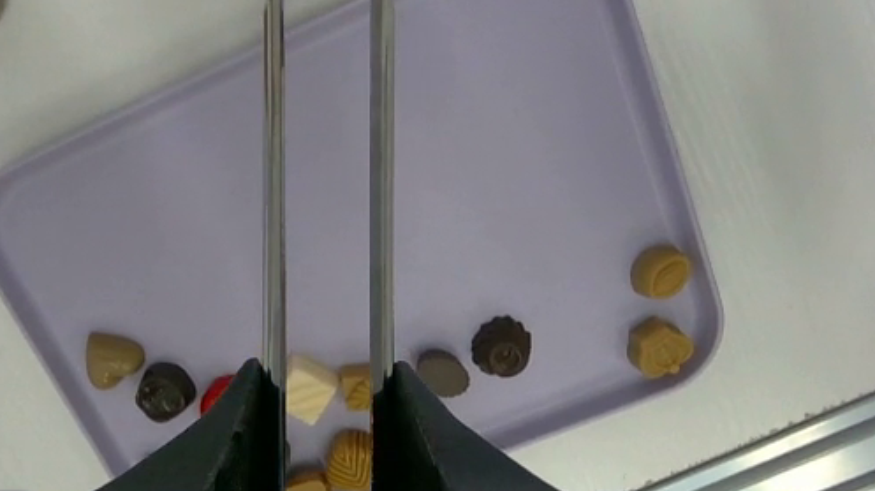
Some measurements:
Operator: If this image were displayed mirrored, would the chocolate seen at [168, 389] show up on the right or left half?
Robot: Right.
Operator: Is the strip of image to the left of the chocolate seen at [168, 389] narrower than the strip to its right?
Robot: Yes.
